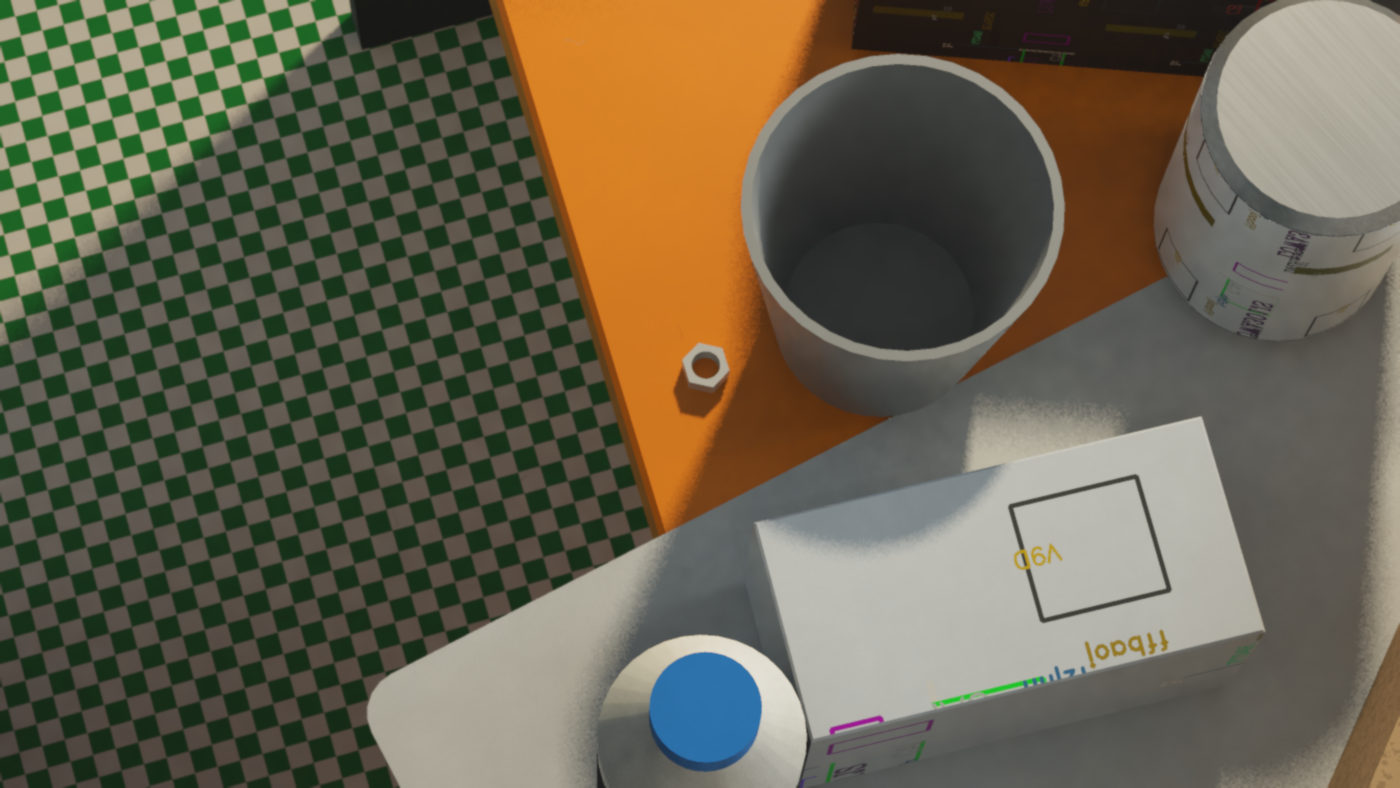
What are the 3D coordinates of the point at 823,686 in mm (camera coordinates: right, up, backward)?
(35, -82, -1137)

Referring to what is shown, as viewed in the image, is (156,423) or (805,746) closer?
(805,746)

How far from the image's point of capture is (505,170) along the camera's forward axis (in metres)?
2.013

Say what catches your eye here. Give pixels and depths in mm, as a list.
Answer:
- box (1004, 600): 1145 mm
- nut (705, 353): 1234 mm

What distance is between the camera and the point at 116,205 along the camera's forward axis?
6.572 feet

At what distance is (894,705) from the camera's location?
1.136m

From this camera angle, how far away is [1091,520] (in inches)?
45.37

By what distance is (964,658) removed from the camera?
1140 millimetres

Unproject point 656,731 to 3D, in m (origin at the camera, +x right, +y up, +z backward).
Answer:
(-0.012, -0.089, -1.069)

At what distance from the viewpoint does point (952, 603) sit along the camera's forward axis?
45.06 inches

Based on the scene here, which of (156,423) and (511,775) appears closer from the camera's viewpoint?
(511,775)

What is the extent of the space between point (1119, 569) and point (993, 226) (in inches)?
4.68

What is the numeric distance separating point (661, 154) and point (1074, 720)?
218 mm

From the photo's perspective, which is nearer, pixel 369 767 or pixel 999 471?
pixel 999 471

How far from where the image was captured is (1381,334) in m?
1.245

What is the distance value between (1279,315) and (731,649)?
0.218 metres

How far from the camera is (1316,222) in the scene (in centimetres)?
114.0

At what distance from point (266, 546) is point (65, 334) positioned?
0.484ft
